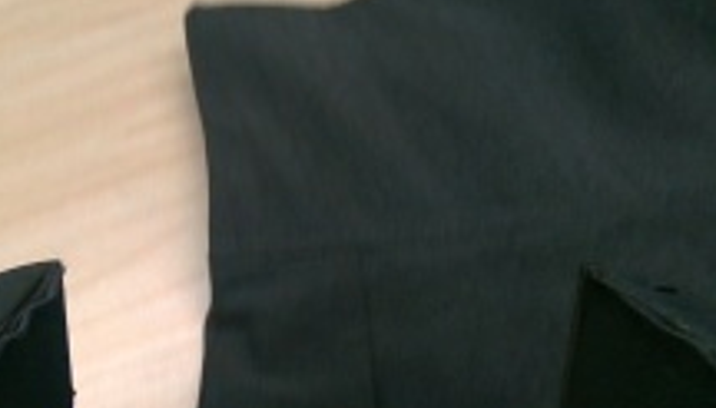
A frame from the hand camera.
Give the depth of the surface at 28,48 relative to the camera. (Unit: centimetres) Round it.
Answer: Approximately 30 centimetres.
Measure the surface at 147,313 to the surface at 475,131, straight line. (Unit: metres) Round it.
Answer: Approximately 0.13 metres.
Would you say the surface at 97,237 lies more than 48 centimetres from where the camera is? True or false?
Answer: False.
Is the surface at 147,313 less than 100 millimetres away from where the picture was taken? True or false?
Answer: False.
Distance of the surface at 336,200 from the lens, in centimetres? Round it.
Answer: Approximately 25 centimetres.
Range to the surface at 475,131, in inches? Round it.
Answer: Approximately 11 inches.
